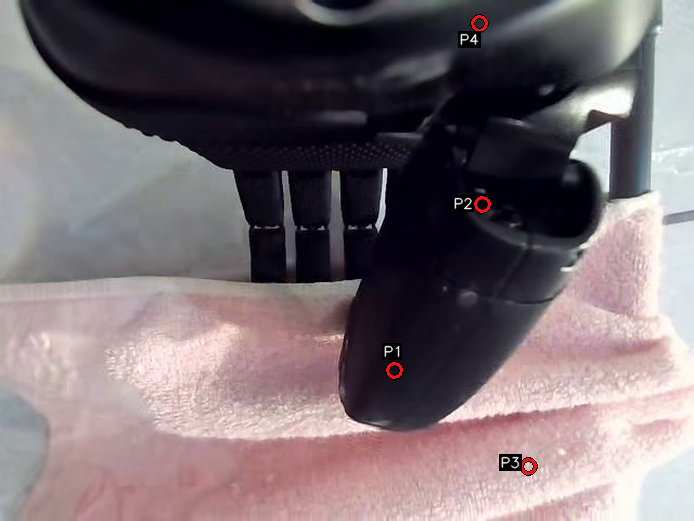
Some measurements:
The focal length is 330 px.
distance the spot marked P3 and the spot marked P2 0.093 meters
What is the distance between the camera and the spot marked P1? 0.075 meters
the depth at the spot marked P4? 0.042 meters
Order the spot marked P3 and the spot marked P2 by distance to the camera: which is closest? The spot marked P2
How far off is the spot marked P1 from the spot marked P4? 0.064 meters
